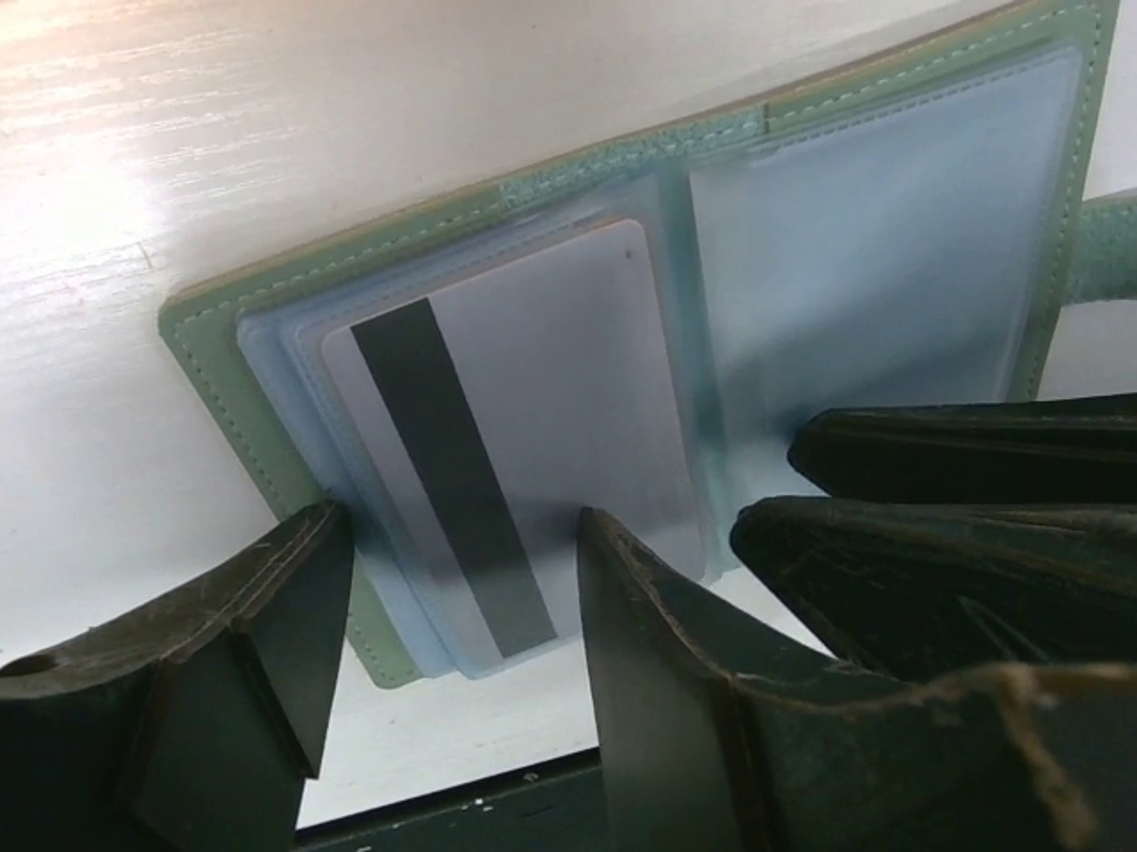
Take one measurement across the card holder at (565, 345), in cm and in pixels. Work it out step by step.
True size ≈ 16.2 cm
Edges: (273, 506), (1072, 215)
Size in the image = sqrt((1072 - 273)^2 + (506 - 215)^2) = 850 px
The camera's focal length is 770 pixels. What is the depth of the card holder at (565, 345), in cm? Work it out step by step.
Depth = focal length * true size / size in the image = 770 * 16.2 / 850 = 14.7 cm
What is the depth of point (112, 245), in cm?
11.8
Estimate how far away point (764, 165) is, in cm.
12.8
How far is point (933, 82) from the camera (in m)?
0.127
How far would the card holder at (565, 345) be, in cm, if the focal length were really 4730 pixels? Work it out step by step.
Depth = focal length * true size / size in the image = 4730 * 16.2 / 850 = 90.1 cm
